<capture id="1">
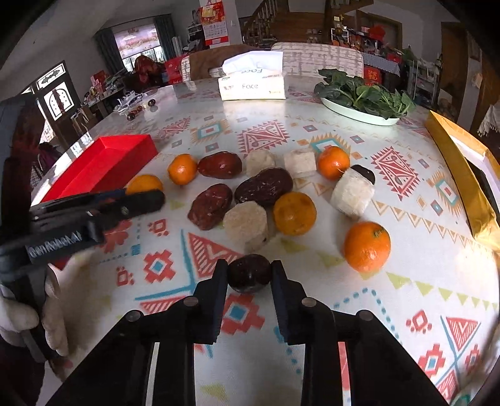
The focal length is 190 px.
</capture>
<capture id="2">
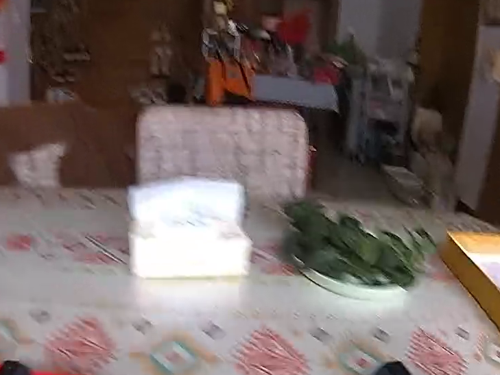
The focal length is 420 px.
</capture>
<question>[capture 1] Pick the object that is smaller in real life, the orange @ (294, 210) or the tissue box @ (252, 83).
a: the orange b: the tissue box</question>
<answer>a</answer>
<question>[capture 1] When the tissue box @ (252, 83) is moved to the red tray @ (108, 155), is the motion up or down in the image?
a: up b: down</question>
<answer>b</answer>
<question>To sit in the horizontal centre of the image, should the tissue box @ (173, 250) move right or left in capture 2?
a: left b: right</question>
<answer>b</answer>
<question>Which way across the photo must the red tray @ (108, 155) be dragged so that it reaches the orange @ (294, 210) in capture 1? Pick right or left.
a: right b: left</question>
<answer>a</answer>
